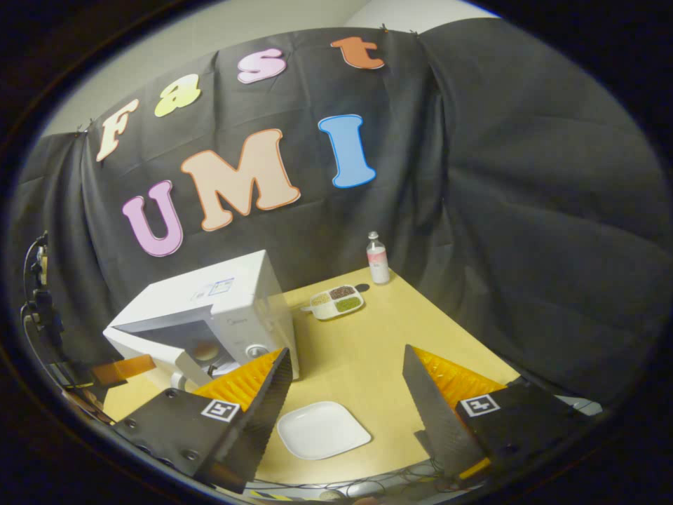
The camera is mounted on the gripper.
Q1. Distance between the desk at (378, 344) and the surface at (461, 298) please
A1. about 29.3 in

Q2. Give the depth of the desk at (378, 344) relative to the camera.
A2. about 20.3 in

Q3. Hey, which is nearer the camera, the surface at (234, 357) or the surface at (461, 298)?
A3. the surface at (234, 357)

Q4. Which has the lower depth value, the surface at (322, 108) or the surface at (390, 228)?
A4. the surface at (322, 108)

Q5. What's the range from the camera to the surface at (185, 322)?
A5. about 13.9 in

